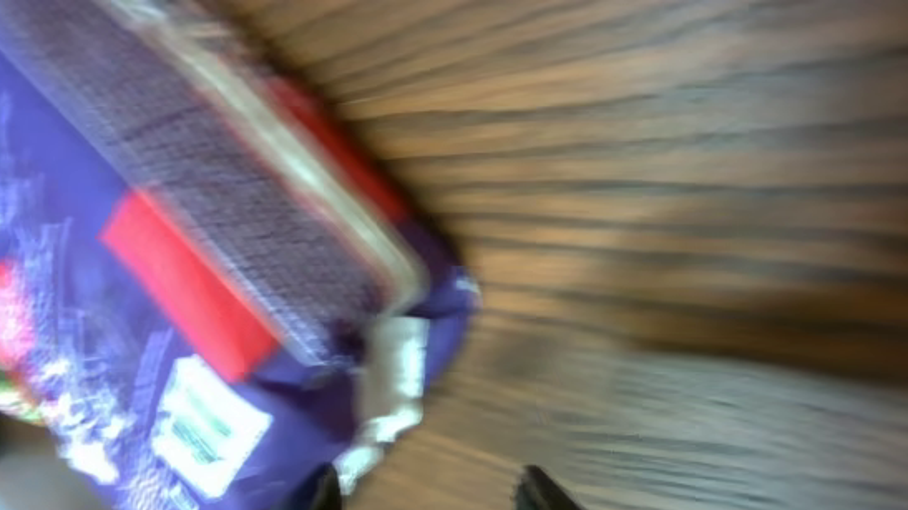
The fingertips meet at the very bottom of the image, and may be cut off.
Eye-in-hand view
(1) Left of the end effector or right of it, where's the bag near (224, 299)?
Solution: Left
(2) How far forward until the jaws are level with the bag near (224, 299), in cm?
Solution: About 1.2 cm
(3) In the end effector frame, what up/down move lines me up with the bag near (224, 299), in cm?
Solution: Up by 3.2 cm
